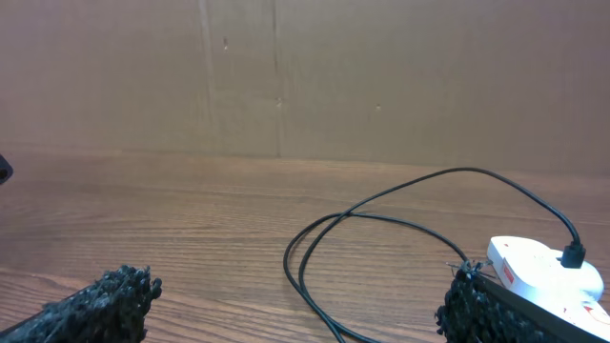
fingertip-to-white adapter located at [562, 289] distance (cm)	27.8
